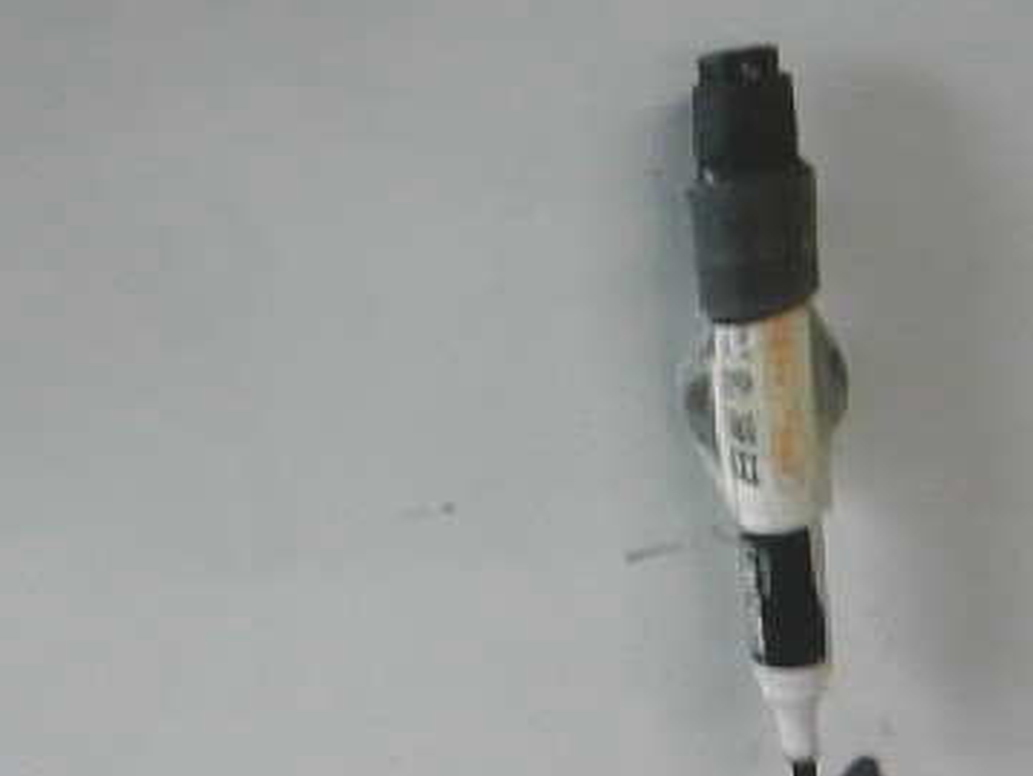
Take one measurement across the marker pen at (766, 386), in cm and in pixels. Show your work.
Actual size: about 11.4 cm
Edges: (766, 47), (766, 699)
Size in the image = 699 - 47 = 652 px
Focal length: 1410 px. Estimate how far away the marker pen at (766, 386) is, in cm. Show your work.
Distance = focal length * actual size / size in the image = 1410 * 11.4 / 652 = 24.7 cm
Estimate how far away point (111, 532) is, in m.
0.29
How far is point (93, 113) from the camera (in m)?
0.25
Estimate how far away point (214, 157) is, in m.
0.25
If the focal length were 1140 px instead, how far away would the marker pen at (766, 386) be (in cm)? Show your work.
Distance = focal length * actual size / size in the image = 1140 * 11.4 / 652 = 19.9 cm
